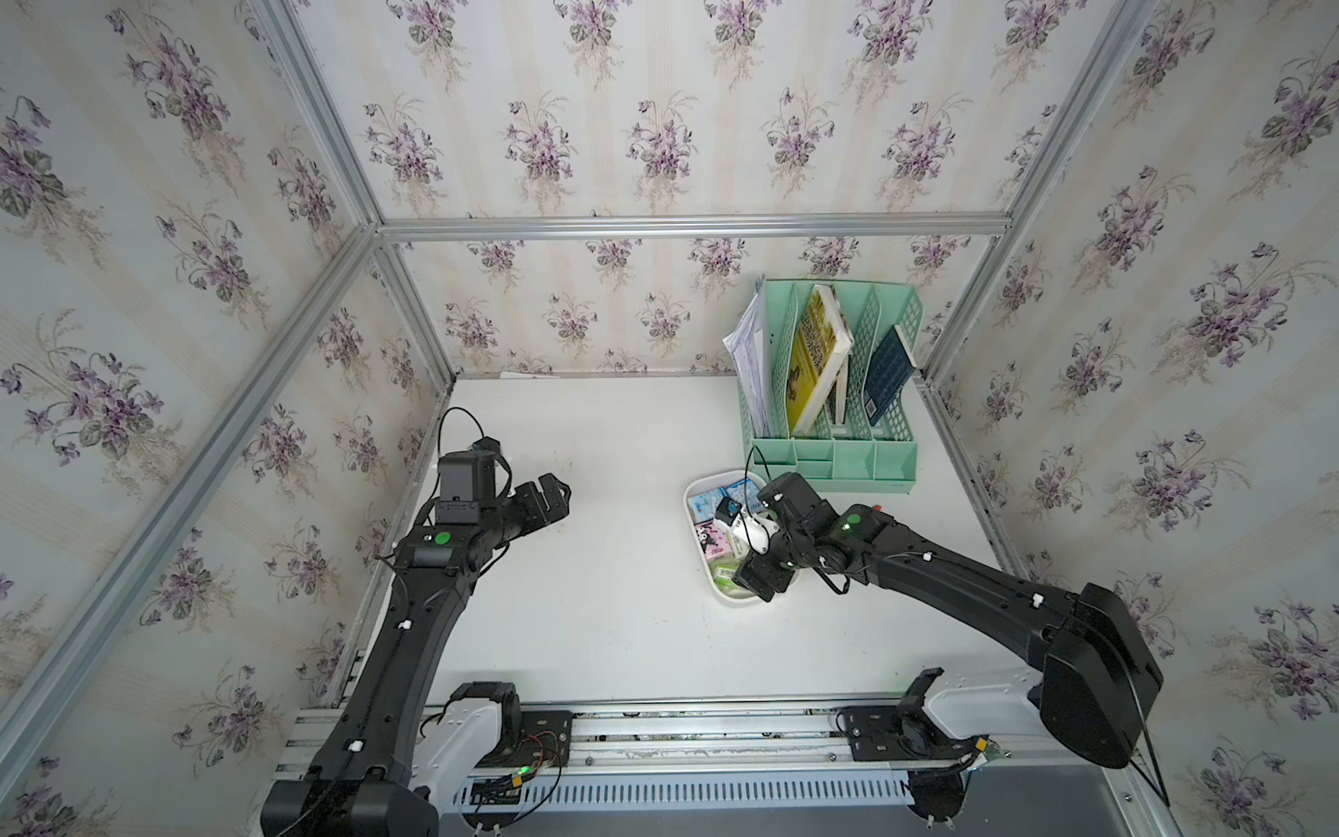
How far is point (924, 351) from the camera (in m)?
1.231
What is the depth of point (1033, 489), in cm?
95.2
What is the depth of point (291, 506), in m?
0.781
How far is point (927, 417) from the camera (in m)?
1.161
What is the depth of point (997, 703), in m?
0.534
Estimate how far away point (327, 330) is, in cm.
86.0
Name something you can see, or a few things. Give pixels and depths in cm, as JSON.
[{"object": "white paper stack", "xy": [747, 341], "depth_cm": 87.9}, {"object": "yellow book", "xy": [823, 340], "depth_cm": 96.1}, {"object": "dark blue notebook", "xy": [891, 366], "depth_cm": 106.1}]
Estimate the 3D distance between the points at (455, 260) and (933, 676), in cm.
109.8
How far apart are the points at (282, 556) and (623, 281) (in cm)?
76.3
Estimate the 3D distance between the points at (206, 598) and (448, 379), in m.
0.694
